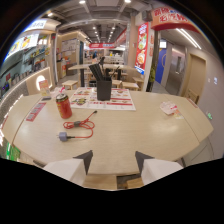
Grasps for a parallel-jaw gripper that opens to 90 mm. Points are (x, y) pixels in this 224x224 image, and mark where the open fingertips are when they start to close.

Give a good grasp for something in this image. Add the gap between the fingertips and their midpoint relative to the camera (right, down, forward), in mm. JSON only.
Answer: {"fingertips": [[64, 143], [68, 132]], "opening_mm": 55, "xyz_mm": [-173, 96, 290]}

